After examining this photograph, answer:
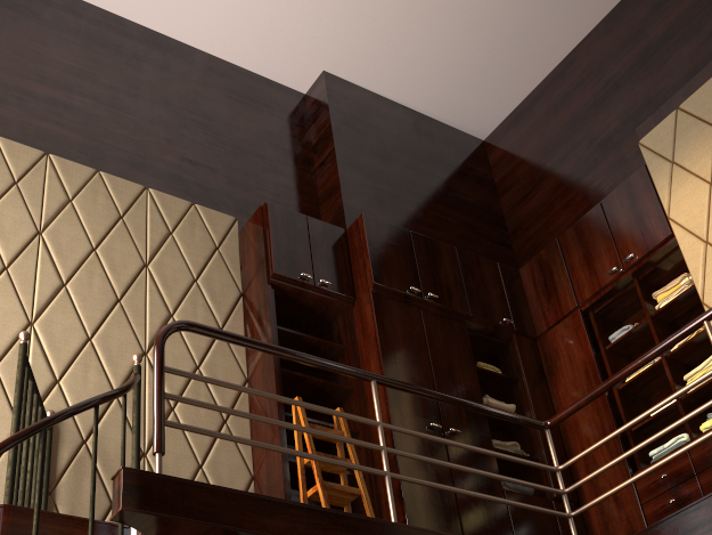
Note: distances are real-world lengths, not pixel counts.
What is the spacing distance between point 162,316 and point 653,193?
9.35ft

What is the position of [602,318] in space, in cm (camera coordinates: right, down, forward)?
(146, 31, 614)

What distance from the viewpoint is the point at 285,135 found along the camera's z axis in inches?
275

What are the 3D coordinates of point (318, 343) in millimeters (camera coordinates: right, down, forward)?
(-209, 423, 5585)

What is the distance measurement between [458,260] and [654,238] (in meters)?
1.17

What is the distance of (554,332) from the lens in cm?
623

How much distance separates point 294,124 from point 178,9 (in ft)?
3.61

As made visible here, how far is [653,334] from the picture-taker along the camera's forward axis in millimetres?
5677

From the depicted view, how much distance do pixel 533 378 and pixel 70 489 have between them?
114 inches

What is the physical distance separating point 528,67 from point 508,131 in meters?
0.51

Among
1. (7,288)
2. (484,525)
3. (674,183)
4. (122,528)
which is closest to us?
(122,528)

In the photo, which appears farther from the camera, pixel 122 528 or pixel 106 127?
pixel 106 127

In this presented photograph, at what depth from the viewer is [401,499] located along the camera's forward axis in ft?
16.2

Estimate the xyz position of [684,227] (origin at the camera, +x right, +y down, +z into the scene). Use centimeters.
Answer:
(175, -21, 558)

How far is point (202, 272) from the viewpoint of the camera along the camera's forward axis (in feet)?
18.7

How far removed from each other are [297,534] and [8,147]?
2.90m

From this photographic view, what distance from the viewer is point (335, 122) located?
6.96m

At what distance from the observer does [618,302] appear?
6.07m

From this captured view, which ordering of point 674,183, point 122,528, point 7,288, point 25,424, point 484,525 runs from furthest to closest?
1. point 674,183
2. point 484,525
3. point 7,288
4. point 25,424
5. point 122,528

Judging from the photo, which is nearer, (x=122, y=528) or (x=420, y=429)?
(x=122, y=528)

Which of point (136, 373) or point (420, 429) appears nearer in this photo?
point (136, 373)

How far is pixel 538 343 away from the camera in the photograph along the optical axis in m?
6.32

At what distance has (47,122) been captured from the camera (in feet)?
18.7
